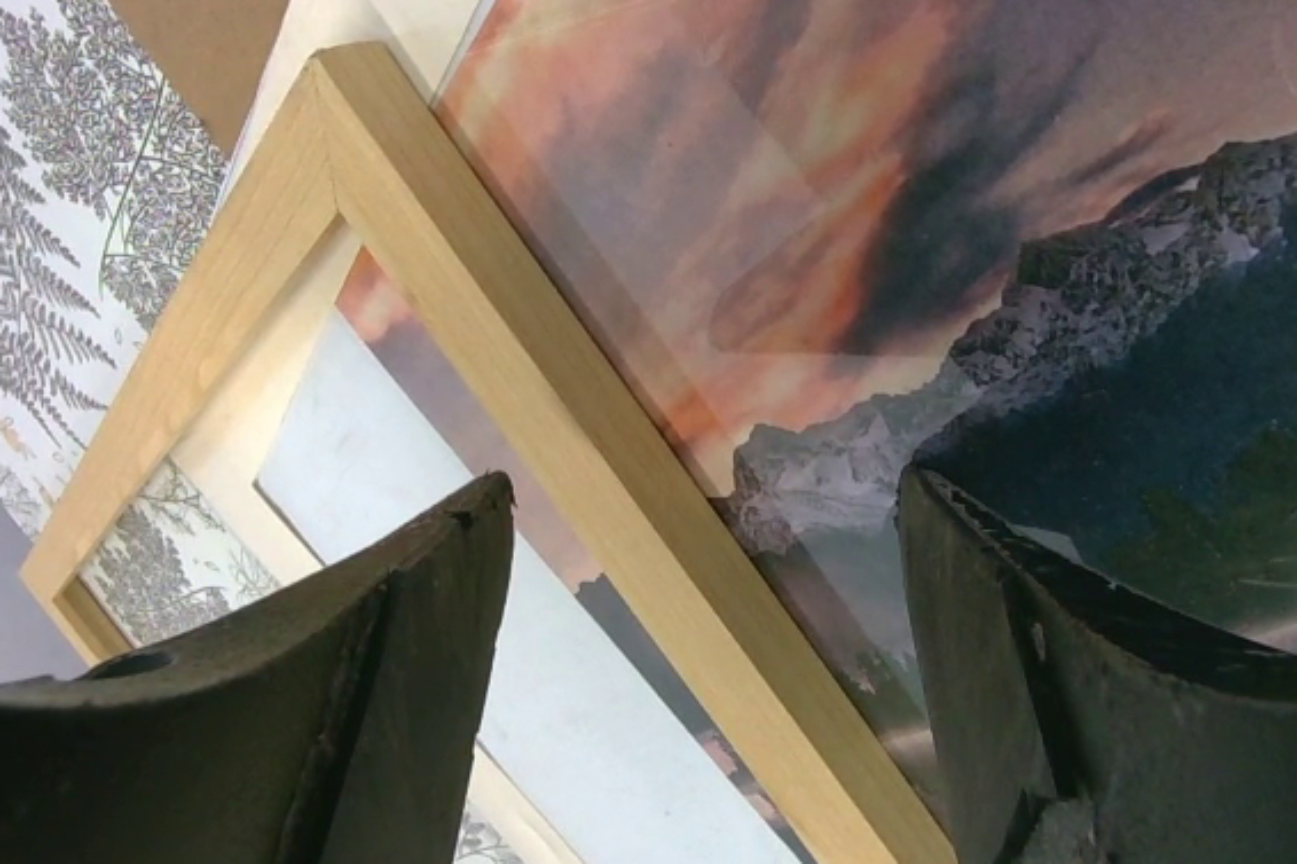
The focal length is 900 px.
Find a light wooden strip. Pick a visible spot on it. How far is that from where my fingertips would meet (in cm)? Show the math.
Where the fingertips would meet: at (705, 497), depth ≈ 14.9 cm
Light wooden strip: at (415, 202), depth ≈ 16.0 cm
Ahead = object depth − fingertip depth = 16.0 − 14.9 = 1.1 cm
Right of the fingertips ≈ -5.2 cm
Down from the fingertips ≈ -5.1 cm
Distance = √(ahead² + right² + down²) = √(1.1² + (-5.2)² + (-5.1)²) = 7.4 cm
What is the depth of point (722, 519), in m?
0.178
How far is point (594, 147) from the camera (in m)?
0.155
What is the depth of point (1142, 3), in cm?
10.4
